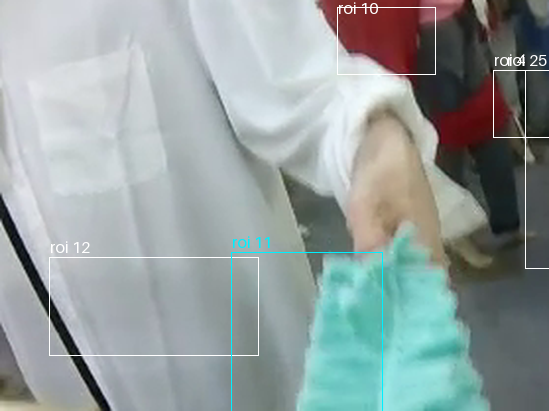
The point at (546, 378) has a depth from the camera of 181.4 centimetres.
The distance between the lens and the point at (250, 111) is 62.6 centimetres.
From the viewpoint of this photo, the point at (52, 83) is 66.2 centimetres away.
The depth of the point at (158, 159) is 66.5 centimetres.
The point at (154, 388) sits 72.9 centimetres from the camera.
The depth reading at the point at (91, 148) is 67.2 centimetres.
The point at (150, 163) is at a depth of 66.7 centimetres.
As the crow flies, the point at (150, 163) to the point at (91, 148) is 6.2 centimetres.
